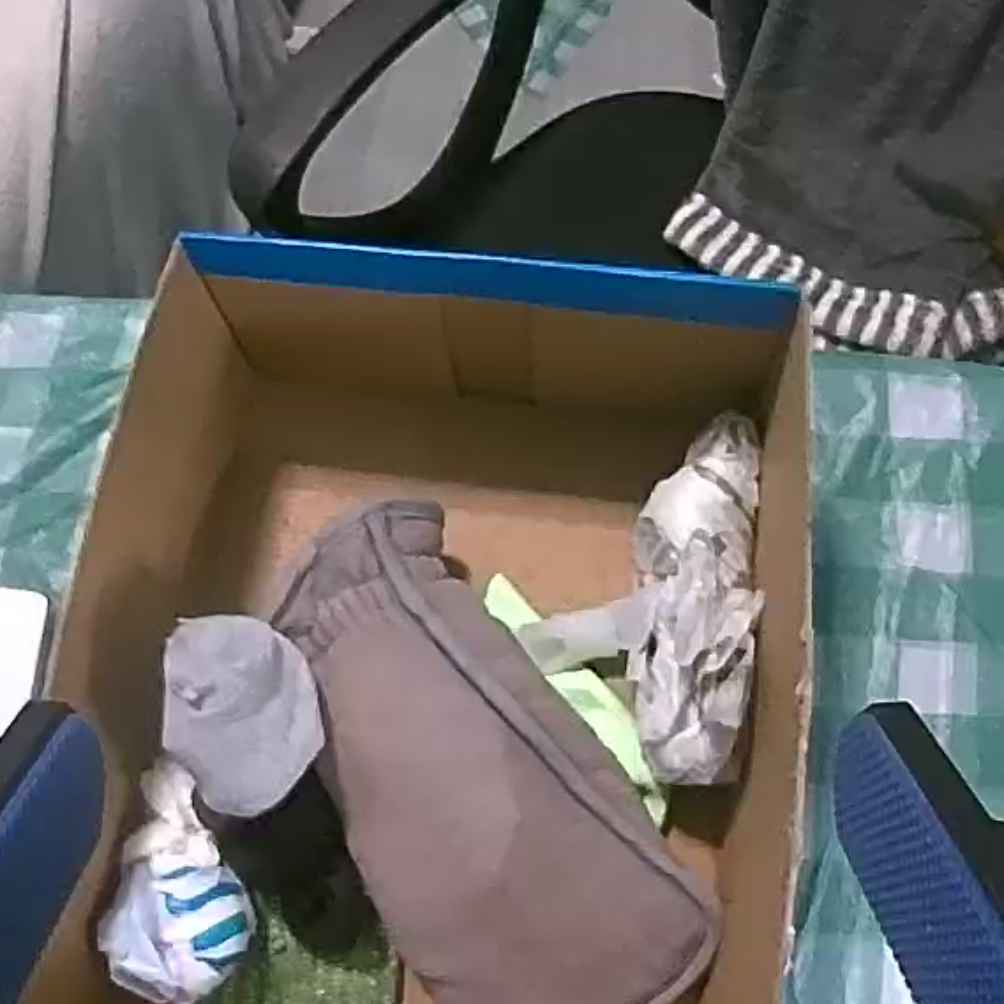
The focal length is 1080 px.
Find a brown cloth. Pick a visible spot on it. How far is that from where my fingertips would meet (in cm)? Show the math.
Where the fingertips would meet: pixel (462, 700), depth ≈ 13.1 cm
Brown cloth: pixel (523, 881), depth ≈ 34.3 cm
Forward = object depth - fingertip depth = 34.3 - 13.1 = 21.2 cm
Right of the fingertips ≈ 2.0 cm
Down from the fingertips ≈ 12.2 cm
Distance = sqrt(forward^2 + right^2 + down^2) = sqrt(21.2^2 + 2.0^2 + 12.2^2) = 24.5 cm
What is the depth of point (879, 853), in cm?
10.8
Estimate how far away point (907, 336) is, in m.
0.67
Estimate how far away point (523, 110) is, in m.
1.42
